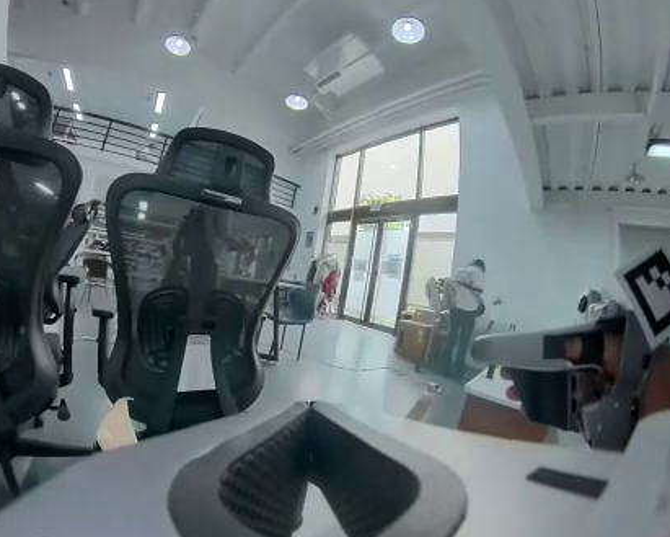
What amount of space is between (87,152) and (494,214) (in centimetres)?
736.5

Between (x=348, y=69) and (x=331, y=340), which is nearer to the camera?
(x=331, y=340)

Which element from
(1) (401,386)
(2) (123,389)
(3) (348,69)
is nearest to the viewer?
(2) (123,389)

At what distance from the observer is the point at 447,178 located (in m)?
4.269

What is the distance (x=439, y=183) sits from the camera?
14.359 feet

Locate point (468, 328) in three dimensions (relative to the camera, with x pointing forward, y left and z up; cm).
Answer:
(284.3, -165.8, -72.3)

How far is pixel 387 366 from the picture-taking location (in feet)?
9.291

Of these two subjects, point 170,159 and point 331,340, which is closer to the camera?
point 170,159

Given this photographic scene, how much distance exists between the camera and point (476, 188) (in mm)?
3608

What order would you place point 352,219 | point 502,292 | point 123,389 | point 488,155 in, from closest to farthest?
1. point 123,389
2. point 502,292
3. point 488,155
4. point 352,219

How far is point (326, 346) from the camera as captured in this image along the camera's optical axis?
10.418 feet

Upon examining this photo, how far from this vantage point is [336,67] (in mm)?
4021

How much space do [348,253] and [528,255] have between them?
11.795 ft

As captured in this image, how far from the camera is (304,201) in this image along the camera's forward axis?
660.0 cm

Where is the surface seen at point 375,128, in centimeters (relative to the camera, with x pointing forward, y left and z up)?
(518.6, -97.1, 315.7)

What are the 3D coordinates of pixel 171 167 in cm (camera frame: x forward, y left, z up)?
(50.8, 39.6, 25.8)

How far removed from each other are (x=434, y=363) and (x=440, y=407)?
1198mm

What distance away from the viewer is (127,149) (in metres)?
3.784

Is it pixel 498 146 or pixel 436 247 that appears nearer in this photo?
pixel 498 146

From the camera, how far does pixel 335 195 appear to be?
6.281 metres

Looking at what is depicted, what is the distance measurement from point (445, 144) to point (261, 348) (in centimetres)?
472.0

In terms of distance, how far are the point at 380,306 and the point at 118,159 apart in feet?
20.642

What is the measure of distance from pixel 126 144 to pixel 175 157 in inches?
222.70
